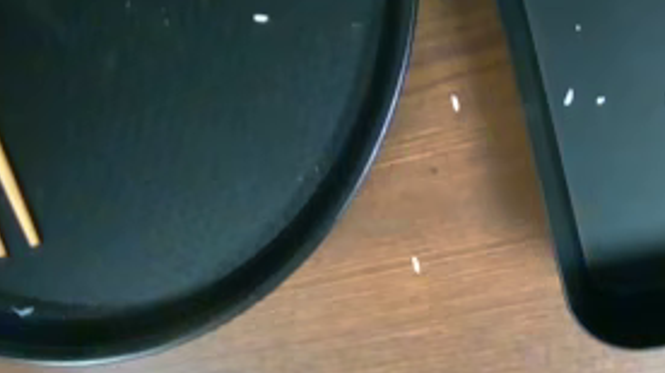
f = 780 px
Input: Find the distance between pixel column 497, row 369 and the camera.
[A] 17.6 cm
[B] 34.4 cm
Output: B
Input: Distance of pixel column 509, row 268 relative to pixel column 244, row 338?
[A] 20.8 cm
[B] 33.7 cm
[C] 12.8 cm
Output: C
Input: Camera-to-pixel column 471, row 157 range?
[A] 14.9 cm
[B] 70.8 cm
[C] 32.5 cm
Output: C
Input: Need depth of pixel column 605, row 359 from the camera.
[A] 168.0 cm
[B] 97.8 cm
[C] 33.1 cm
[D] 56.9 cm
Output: C
